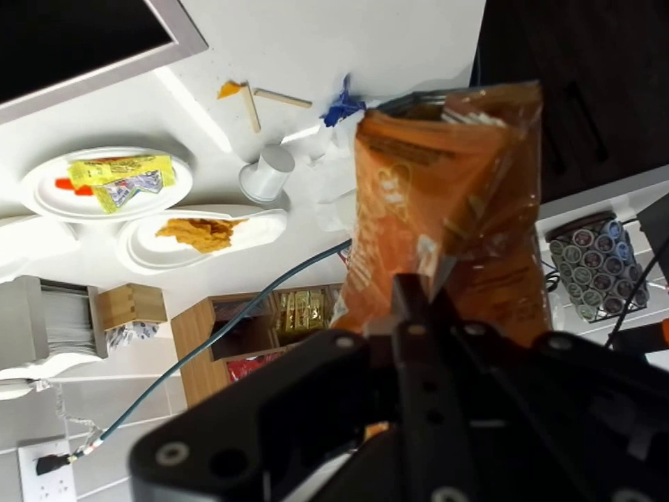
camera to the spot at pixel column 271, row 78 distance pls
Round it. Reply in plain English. Along the camera's viewing axis, the spot at pixel column 271, row 78 is 40 cm out.
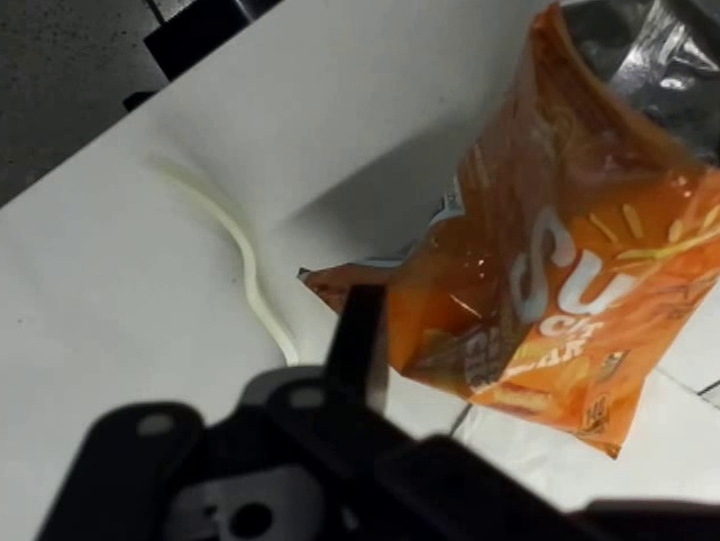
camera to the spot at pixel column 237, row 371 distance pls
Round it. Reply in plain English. Along the camera's viewing axis, the spot at pixel column 237, row 371 is 33 cm out.
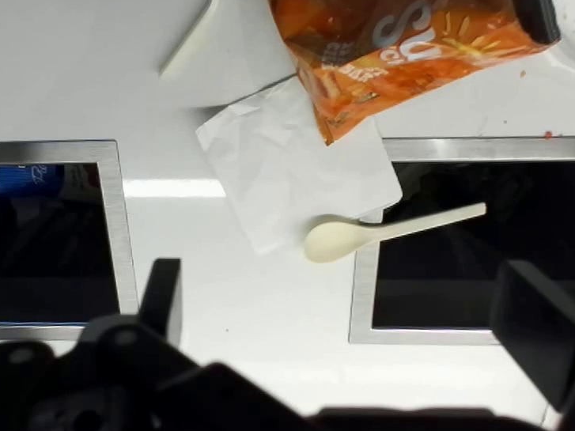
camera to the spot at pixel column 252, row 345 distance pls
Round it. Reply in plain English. Along the camera's viewing axis, the spot at pixel column 252, row 345 is 51 cm out.
